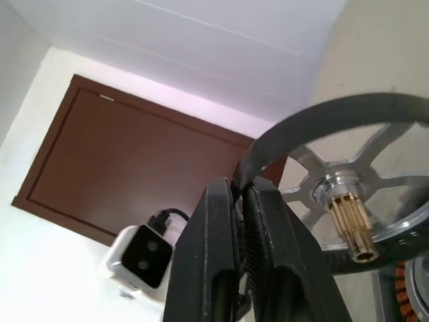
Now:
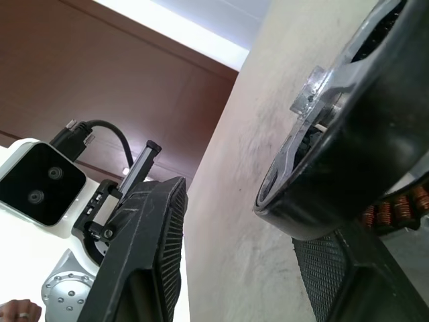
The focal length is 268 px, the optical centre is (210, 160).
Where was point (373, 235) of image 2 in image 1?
on the gripper
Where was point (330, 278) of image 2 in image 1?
on the gripper
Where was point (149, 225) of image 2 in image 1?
on the gripper
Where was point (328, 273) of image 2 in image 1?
on the gripper
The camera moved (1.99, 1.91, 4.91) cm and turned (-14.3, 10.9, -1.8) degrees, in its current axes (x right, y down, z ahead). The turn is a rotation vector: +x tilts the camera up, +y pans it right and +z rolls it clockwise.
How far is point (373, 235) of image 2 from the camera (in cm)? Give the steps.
Same point in image 1: it moves with the camera, so can't triangulate
Depth ≈ 6.9 cm
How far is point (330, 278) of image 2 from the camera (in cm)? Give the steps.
Same point in image 1: it moves with the camera, so can't triangulate
Depth ≈ 6.8 cm
